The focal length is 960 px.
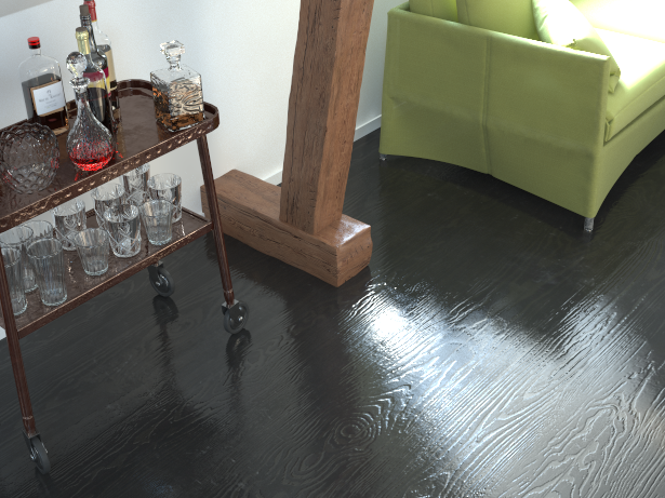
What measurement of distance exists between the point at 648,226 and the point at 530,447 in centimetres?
120

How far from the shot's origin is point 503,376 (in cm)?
271

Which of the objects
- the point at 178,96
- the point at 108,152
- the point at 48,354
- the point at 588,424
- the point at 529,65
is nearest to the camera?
the point at 108,152

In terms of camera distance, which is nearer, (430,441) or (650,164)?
(430,441)

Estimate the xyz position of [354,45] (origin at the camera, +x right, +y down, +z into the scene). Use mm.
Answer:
(60, -573, 2705)

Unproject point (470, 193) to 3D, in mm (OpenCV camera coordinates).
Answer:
(505, -203, 3561)

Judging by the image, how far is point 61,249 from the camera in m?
2.25

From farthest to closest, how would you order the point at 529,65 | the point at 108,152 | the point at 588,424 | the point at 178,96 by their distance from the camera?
the point at 529,65
the point at 588,424
the point at 178,96
the point at 108,152

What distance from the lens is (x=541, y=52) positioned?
10.4 ft

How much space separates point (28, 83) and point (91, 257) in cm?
46

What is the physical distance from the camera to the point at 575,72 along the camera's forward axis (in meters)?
3.12

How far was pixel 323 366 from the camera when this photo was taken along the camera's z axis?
9.01 ft

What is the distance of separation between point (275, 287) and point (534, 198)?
107 cm

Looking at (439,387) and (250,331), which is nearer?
(439,387)

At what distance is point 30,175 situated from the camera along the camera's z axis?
210cm

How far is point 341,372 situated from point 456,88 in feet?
4.06

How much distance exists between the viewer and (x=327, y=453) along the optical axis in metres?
2.46

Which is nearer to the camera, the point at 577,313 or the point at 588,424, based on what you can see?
the point at 588,424

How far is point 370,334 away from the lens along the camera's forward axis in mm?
2868

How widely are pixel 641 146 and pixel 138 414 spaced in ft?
7.00

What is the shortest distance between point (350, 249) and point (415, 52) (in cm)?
86

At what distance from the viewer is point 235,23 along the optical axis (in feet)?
10.4

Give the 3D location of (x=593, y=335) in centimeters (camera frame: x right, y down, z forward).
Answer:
(75, 25, 286)
